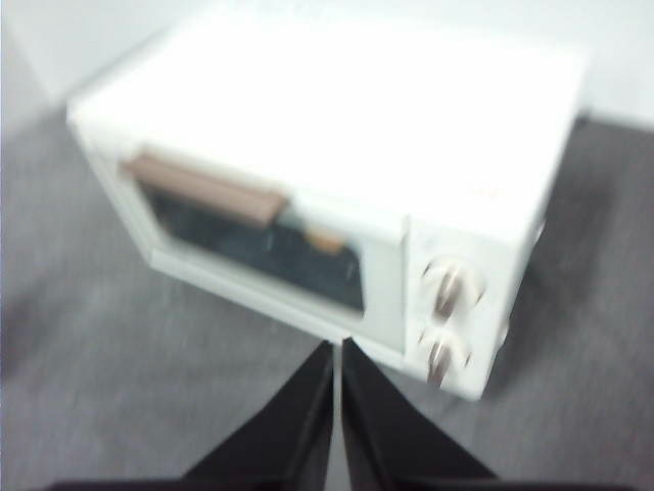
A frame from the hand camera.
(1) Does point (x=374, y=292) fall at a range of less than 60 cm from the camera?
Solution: Yes.
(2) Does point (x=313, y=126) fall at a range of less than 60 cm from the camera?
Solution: Yes.
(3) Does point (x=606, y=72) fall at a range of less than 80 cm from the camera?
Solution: Yes.
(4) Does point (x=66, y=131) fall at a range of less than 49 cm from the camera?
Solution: No.
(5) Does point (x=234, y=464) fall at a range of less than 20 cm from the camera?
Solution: Yes.
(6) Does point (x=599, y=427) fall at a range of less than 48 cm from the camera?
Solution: Yes.
